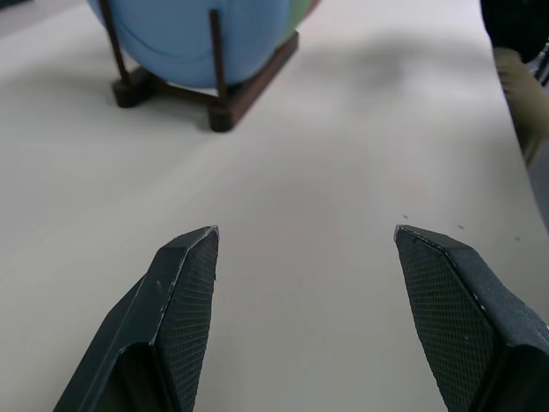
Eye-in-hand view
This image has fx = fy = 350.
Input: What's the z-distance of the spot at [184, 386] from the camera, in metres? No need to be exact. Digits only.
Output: 0.07
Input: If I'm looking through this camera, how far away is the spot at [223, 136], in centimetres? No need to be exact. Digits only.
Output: 30
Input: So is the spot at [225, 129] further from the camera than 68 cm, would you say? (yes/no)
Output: No
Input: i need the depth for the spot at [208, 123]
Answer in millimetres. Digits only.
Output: 319
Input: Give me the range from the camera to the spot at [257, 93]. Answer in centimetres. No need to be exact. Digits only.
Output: 35
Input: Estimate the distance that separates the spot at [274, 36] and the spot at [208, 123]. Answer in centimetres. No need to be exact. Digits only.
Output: 10
